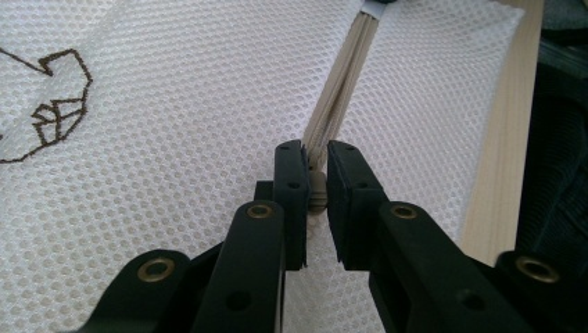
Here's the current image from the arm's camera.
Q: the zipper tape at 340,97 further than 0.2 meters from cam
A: no
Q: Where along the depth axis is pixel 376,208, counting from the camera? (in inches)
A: ~3.2 inches
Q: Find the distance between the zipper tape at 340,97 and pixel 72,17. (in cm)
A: ~13.2 centimeters
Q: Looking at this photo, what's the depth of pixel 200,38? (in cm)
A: ~14.7 centimeters
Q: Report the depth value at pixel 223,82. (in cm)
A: ~14.2 centimeters
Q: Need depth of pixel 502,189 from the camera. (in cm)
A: ~15.0 centimeters
